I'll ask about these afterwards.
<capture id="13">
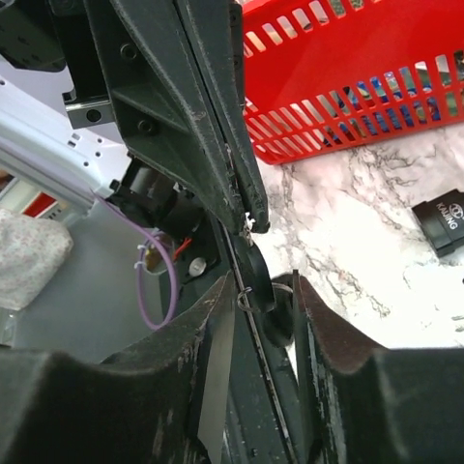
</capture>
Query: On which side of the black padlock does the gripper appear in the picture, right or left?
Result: left
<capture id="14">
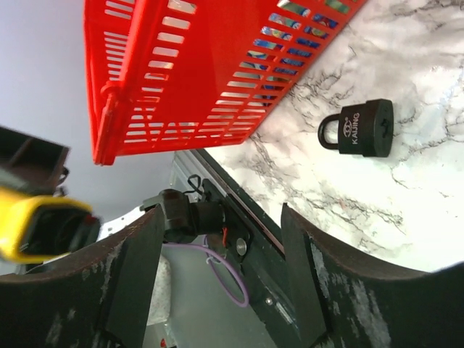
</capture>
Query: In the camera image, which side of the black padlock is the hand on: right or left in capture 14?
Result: left
